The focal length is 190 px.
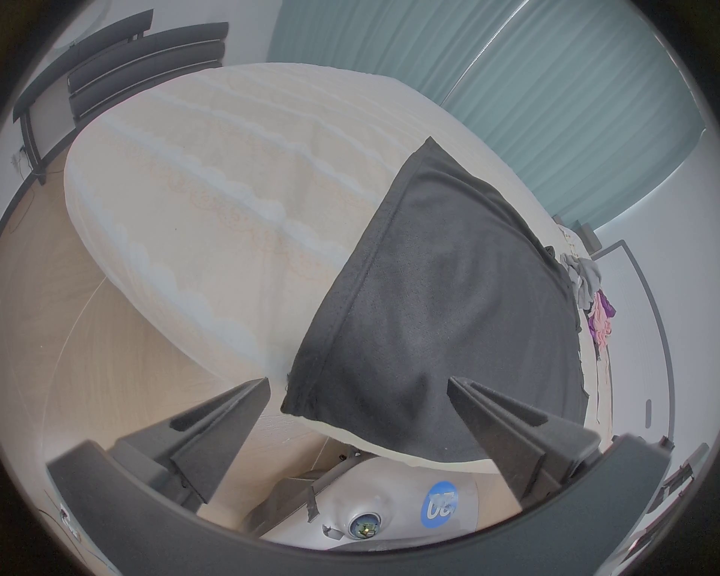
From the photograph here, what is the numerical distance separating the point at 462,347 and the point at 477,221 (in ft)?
0.590

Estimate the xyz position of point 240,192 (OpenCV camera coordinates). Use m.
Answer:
(-0.082, -0.066, 0.113)

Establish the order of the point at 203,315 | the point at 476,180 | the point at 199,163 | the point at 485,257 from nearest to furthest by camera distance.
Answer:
the point at 203,315 < the point at 199,163 < the point at 485,257 < the point at 476,180

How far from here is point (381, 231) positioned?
14.7 cm

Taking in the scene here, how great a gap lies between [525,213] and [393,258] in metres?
0.627

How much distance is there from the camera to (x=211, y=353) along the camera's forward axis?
0.289ft

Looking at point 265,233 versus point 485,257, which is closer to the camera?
point 265,233

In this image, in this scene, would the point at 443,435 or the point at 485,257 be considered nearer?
the point at 443,435

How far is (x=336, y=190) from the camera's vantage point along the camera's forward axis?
151mm

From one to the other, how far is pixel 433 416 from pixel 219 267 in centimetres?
16.1

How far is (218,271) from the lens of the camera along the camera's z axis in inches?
3.66

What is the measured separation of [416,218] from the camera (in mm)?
170

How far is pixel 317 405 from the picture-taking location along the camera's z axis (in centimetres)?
9.5

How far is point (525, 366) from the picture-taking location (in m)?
0.165

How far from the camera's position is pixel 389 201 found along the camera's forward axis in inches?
6.69

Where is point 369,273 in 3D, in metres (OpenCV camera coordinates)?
(0.006, -0.010, 0.126)

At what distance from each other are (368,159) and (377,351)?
198 mm

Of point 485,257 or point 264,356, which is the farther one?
point 485,257

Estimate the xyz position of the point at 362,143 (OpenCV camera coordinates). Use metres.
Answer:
(0.003, -0.178, 0.205)

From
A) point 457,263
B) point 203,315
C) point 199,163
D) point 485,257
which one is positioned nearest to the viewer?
point 203,315

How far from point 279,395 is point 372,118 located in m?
0.387

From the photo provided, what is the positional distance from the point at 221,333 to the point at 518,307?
287mm

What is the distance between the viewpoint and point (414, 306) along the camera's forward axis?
5.07 inches
